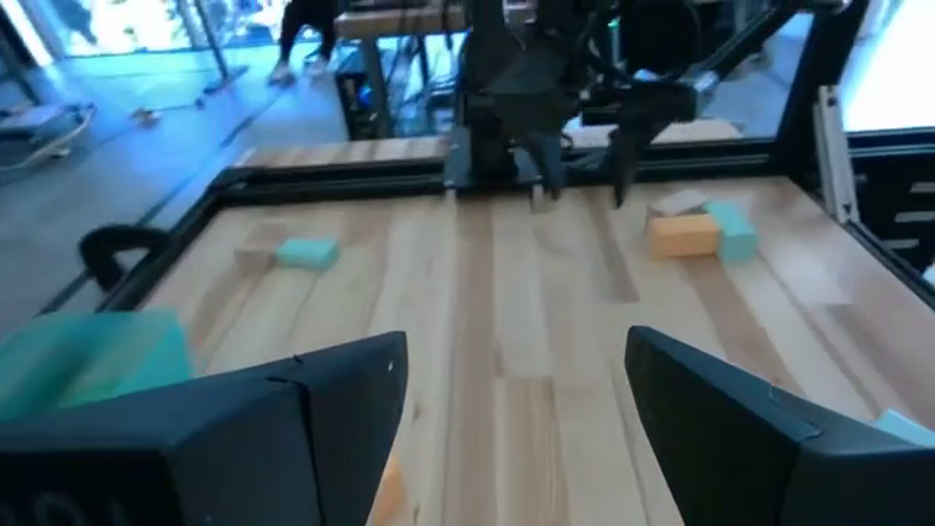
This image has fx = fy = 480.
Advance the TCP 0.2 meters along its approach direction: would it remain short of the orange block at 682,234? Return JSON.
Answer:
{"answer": true}
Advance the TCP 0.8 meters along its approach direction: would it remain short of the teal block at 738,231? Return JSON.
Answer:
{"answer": false}
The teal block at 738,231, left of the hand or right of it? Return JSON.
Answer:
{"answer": "right"}
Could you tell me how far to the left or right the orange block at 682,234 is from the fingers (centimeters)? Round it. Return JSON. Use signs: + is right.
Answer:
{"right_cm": 19}
